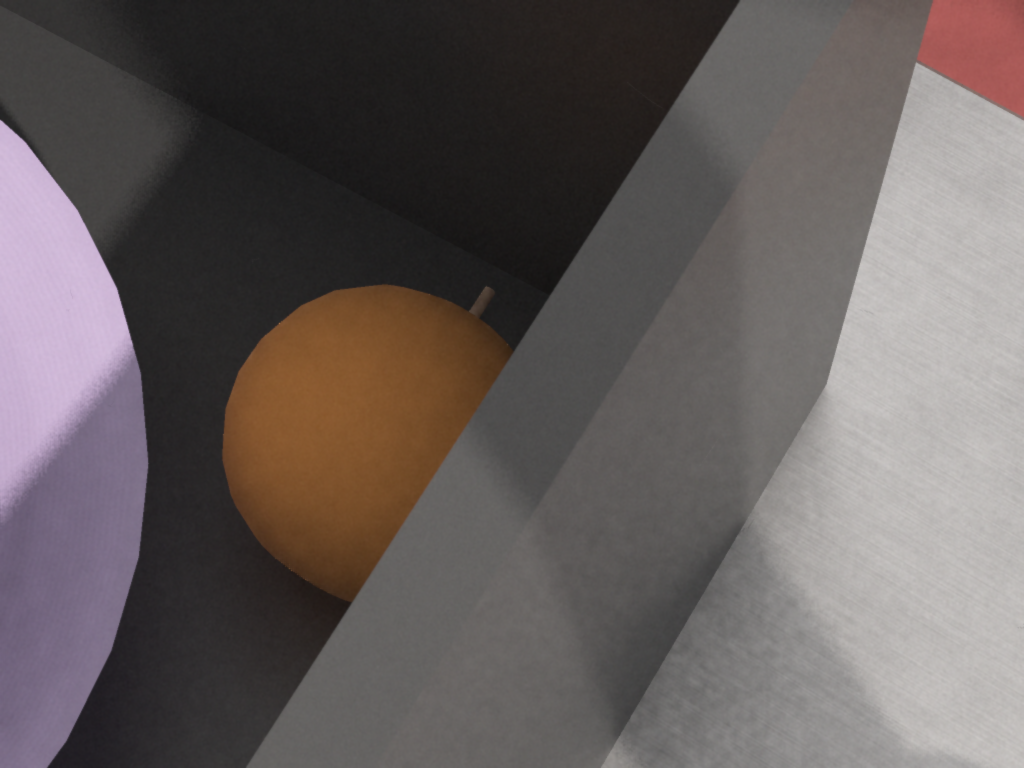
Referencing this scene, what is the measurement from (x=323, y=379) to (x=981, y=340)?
0.531ft

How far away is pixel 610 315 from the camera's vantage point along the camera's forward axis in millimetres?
349

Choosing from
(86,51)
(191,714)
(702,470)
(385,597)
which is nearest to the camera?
(385,597)

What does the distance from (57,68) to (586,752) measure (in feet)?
0.70

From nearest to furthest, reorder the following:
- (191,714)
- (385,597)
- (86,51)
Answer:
(385,597), (191,714), (86,51)

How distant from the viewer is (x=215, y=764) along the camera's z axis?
1.795 ft

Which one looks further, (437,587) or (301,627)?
(301,627)

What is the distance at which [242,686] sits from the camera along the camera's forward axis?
0.55m

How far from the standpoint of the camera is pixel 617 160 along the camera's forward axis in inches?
20.45

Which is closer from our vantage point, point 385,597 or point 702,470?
point 385,597

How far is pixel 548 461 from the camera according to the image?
0.34m

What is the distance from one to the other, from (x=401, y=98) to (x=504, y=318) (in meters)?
0.06

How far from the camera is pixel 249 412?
520 mm

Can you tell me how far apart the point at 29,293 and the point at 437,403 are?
0.276ft

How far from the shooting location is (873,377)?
58.6 cm

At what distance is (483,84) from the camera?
52.3cm

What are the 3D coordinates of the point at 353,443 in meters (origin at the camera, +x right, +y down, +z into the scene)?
(-0.030, 0.011, 0.507)

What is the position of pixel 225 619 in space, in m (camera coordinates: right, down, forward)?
(-0.061, 0.050, 0.560)

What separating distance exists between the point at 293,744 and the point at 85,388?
20.0cm

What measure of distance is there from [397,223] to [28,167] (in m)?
0.10

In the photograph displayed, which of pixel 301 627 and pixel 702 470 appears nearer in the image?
pixel 702 470

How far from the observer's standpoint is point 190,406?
1.902 feet

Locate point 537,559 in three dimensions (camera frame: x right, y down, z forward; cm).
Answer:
(0.3, 2.4, 35.7)
